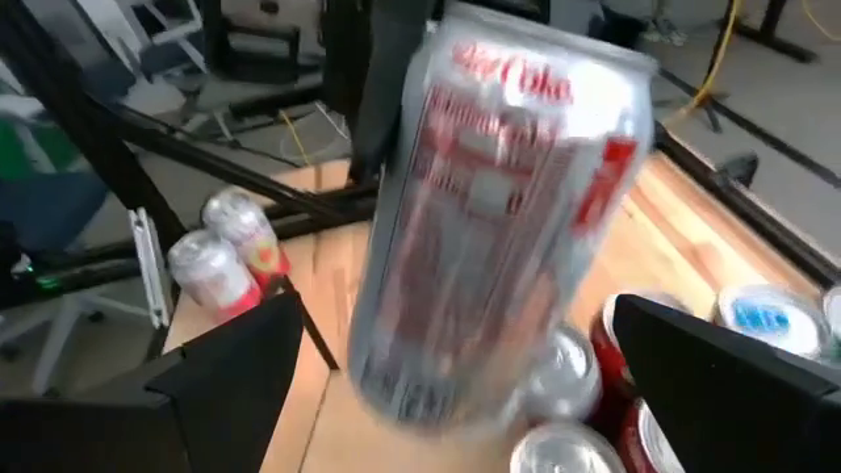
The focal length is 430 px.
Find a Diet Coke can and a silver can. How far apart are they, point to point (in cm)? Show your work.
Diet Coke can: at (234, 218), depth ≈ 48.2 cm
Silver can: at (760, 309), depth ≈ 23.6 cm
Gap in the image plane ≈ 41.1 cm
Depth gap = 48.2 − 23.6 = 24.6 cm
Distance = √(gap in the image plane² + depth gap²) = √(41.1² + 24.6²) = 47.9 cm
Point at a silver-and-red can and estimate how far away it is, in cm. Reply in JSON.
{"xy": [647, 452], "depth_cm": 20.4}
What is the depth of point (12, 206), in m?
1.416
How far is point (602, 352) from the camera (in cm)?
25.6
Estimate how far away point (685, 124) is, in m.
2.194
